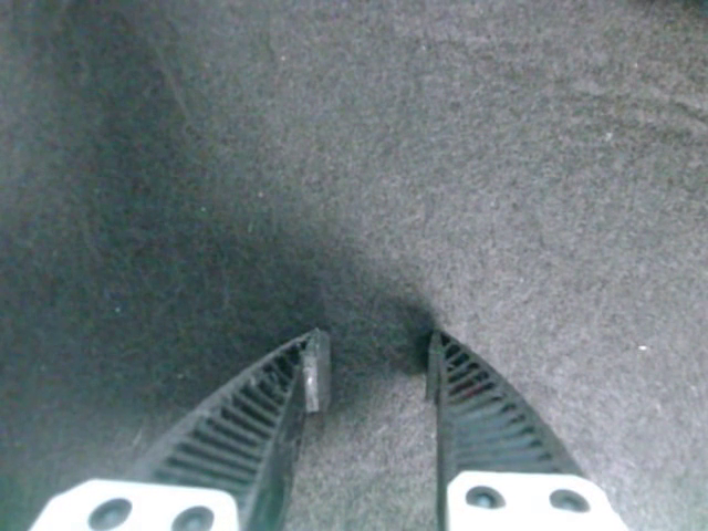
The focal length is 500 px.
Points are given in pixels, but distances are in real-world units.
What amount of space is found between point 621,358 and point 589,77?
7.2cm

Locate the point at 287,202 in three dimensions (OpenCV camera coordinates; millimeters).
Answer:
(-15, -14, 124)

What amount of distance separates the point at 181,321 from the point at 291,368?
3.4cm

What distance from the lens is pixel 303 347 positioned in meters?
0.119

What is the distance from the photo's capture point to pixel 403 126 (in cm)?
12.4

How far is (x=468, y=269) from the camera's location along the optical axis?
0.410 ft

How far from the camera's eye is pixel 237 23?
0.410 ft

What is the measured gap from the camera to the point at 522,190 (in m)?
0.124

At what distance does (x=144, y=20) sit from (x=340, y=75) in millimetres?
50

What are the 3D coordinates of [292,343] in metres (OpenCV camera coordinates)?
(-0.014, 0.020, 0.120)

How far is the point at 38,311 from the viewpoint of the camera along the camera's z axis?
0.128 meters

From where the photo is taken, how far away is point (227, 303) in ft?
0.420

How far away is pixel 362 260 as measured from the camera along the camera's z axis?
0.409 ft

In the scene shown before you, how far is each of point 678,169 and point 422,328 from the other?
0.254 ft

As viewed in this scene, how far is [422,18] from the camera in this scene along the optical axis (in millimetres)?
127

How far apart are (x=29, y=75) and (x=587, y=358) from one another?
0.518ft

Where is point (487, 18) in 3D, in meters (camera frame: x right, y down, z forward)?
(0.035, -0.061, 0.128)

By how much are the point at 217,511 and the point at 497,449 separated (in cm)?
4.9
